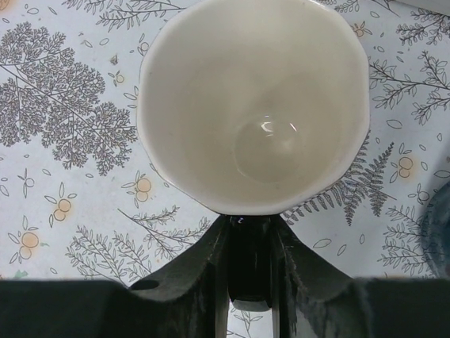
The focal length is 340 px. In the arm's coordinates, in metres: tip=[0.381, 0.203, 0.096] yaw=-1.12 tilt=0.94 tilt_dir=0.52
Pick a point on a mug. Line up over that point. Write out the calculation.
Mug: pixel (253, 96)
Spot straight below the gripper: (250, 221)
Gap right in the image ≈ 0.001 m
Gap up in the image ≈ 0.057 m
Image right, in the arm's axes = (cos(yaw), sin(yaw)) = (cos(-1.12), sin(-1.12)) = (0.436, -0.900)
Image up, in the arm's axes = (-sin(yaw), cos(yaw)) = (0.900, 0.436)
Move = gap right * image right + gap up * image up = 0.001 * (0.436, -0.900) + 0.057 * (0.900, 0.436) = (0.052, 0.024) m
Goal = tip + move = (0.381, 0.203) + (0.052, 0.024) = (0.433, 0.227) m
Distance to move = sqrt(0.052^2 + 0.024^2) = 0.057 m
Lined up before the move (within 0.02 m)? 0.057 >= 0.02, so no
